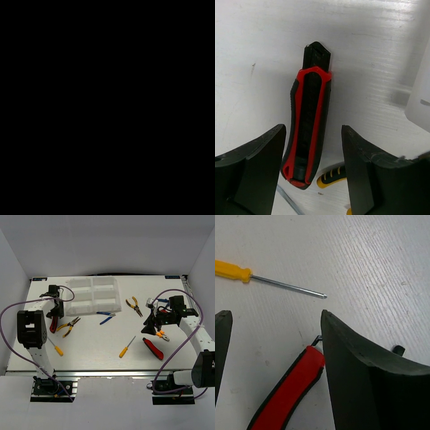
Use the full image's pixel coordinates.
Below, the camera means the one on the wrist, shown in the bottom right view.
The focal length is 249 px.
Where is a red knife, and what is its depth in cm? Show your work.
Location: (289, 400)
Edge pixels: (277, 383), (301, 399)
Apparent span = √((301 − 277)² + (399 − 383)²) = 29 px
Actual span ≈ 3.1 cm
Depth = focal length × actual span / apparent span = 249 × 3.1 / 29 = 26.6 cm
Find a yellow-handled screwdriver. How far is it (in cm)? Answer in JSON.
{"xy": [235, 272], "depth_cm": 30.4}
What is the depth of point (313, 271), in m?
0.296
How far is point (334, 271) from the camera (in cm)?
29.1
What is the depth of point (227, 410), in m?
0.299
